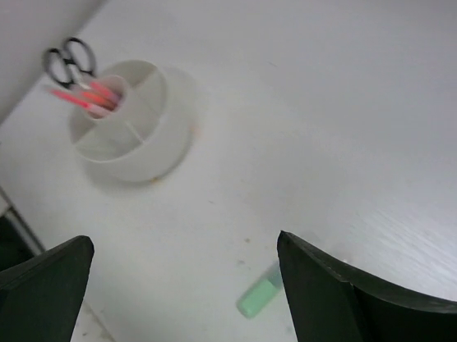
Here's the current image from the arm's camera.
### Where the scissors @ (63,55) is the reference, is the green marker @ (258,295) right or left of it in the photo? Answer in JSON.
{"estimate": "right"}

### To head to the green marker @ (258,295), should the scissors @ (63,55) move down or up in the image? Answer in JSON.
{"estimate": "down"}

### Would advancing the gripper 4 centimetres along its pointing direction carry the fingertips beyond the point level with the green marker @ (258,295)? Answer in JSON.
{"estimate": false}

